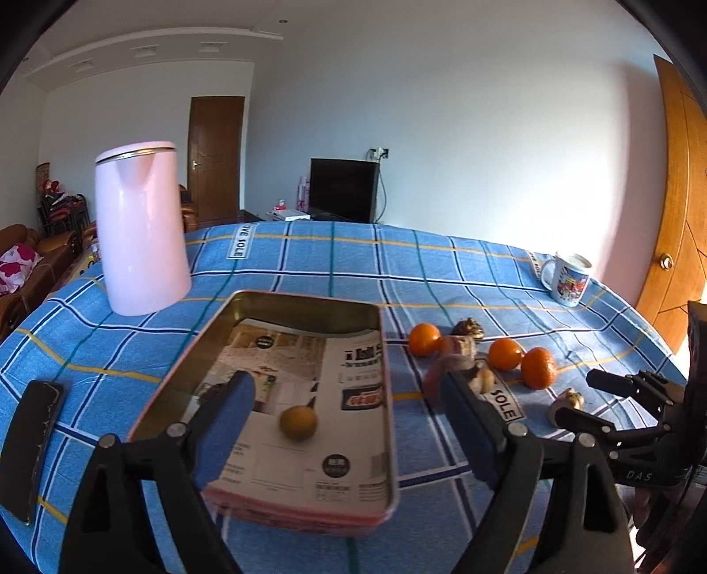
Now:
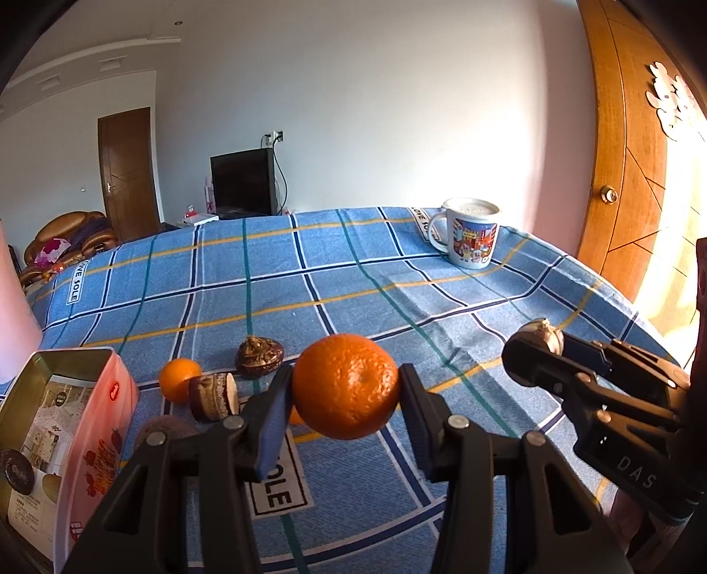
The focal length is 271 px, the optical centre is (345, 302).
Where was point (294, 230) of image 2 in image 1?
[453, 249]
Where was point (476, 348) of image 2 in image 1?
[579, 353]
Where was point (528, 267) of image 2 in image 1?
[604, 311]
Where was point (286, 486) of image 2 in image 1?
[511, 407]
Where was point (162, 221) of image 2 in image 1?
[242, 208]
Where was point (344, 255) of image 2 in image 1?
[488, 278]
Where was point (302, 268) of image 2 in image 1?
[461, 280]
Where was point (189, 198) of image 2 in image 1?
[280, 193]
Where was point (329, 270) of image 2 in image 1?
[480, 286]
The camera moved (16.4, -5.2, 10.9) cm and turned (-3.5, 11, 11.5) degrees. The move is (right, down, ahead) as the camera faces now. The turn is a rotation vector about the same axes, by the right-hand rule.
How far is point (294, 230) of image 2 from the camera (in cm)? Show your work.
In image 1: (453, 249)
Lens distortion: too large to triangulate
Depth ~ 39.8 cm
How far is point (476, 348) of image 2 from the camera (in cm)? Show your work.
In image 1: (579, 353)
Lens distortion: too large to triangulate
Depth ~ 23.1 cm
